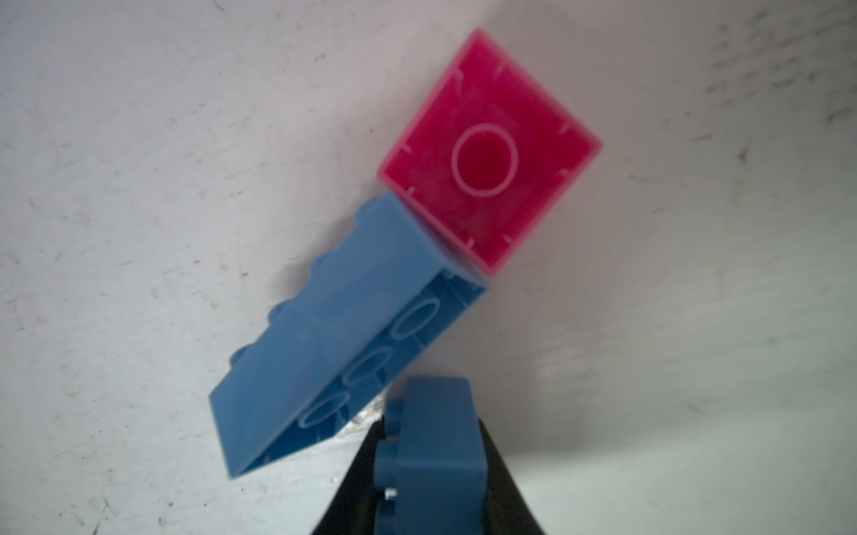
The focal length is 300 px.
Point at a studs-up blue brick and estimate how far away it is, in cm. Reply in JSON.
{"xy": [444, 459], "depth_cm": 6.5}
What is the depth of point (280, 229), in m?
0.089
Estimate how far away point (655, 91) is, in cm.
7.4
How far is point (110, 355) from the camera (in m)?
0.103
